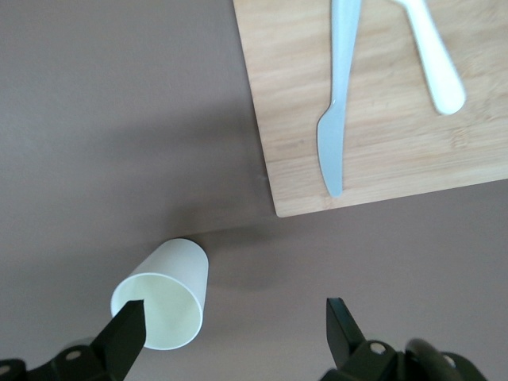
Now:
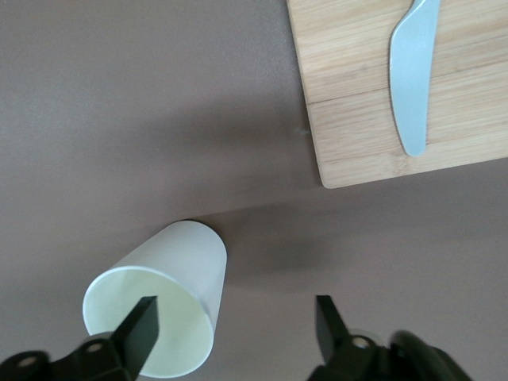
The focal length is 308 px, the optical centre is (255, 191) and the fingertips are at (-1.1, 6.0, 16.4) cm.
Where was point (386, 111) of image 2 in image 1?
[316, 168]
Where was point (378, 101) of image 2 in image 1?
[311, 161]
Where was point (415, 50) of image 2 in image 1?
[332, 133]
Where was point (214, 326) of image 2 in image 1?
[202, 314]
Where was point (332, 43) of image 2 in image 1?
[281, 125]
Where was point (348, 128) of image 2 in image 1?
[292, 178]
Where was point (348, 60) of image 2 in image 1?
[292, 136]
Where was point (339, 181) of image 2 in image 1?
[287, 212]
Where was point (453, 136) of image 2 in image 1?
[359, 185]
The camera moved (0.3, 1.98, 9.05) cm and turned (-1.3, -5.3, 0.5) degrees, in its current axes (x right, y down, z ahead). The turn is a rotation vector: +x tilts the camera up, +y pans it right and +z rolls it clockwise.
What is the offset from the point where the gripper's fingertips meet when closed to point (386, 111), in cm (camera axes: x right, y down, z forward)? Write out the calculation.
Match in image 1: (316, 168)
Lens distortion: small
With the camera's turn undone = (316, 168) rotated by (1.3, 5.3, -0.5) degrees = (346, 160)
Disparity in y = 160 - 111 = 49 px
Pixels from centre = 160 - 191 = -31 px
Depth = (focal length × move down - pixels from centre × move ahead) / disparity = (308 × 1.98 - (-31) × 9.05) / 49 = (609.84 - (-280.55)) / 49 = 890.39 / 49 = 18.2 cm
Right of the camera = (x - centre x) × depth / focal length = (386 - 255) × 18.2 / 308 = 7.7 cm
Down from the camera = (y - centre y) × depth / focal length = (111 - 191) × 18.2 / 308 = -4.7 cm
From the fingertips = (right, down, depth) - fingertips = (7.7, -4.7, 18.2) - (-1.1, 6.0, 16.4) = (8.8, -10.7, 1.8) cm
Would closing now pinch that exact spot? no
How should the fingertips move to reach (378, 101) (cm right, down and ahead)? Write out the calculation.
Match in image 1: (311, 161)
Lens distortion: small
With the camera's turn undone = (311, 161) rotated by (1.3, 5.3, -0.5) degrees = (341, 153)
Disparity in y = 153 - 101 = 52 px
Pixels from centre = 153 - 191 = -38 px
Depth = (focal length × move down - pixels from centre × move ahead) / disparity = (308 × 1.98 - (-38) × 9.05) / 52 = (609.84 - (-343.9)) / 52 = 953.74 / 52 = 18.3 cm
Right of the camera = (x - centre x) × depth / focal length = (378 - 255) × 18.3 / 308 = 7.3 cm
Down from the camera = (y - centre y) × depth / focal length = (101 - 191) × 18.3 / 308 = -5.3 cm
From the fingertips = (right, down, depth) - fingertips = (7.3, -5.3, 18.3) - (-1.1, 6.0, 16.4) = (8.4, -11.3, 1.9) cm
Would closing now pinch that exact spot? no
